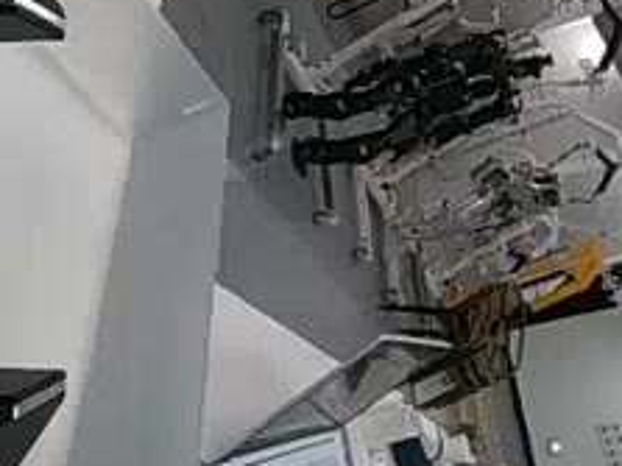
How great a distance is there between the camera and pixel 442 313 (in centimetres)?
391.9

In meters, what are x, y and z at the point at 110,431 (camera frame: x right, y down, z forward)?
(-0.111, 0.109, 0.344)

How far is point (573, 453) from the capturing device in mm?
7640

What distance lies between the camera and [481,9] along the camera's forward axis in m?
4.425

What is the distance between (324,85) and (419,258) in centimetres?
215.0

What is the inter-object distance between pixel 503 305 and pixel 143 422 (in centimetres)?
377.3

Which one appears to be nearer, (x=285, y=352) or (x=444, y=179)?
(x=285, y=352)

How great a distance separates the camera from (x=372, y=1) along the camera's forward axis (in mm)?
4483

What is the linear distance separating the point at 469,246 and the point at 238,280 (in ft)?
9.917

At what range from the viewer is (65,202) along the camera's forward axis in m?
0.394

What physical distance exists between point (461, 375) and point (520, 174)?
4.332 ft

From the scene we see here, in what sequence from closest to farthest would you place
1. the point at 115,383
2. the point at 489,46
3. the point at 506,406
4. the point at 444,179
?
the point at 115,383
the point at 489,46
the point at 444,179
the point at 506,406

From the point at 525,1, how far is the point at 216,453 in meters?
4.497

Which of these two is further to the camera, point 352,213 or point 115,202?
point 352,213

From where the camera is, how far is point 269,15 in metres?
3.444

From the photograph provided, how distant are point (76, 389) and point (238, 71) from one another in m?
2.806

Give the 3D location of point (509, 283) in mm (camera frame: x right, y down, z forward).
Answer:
(1285, 324, 3902)

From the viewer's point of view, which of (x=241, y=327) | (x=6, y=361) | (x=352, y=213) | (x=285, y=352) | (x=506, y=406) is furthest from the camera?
(x=506, y=406)

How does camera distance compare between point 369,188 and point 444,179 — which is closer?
point 369,188

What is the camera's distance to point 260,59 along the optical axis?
10.897 ft

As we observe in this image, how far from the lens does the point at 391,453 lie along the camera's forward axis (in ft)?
3.937

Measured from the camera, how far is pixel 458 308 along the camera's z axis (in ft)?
12.780

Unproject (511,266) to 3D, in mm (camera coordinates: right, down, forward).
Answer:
(1671, 276, 5000)
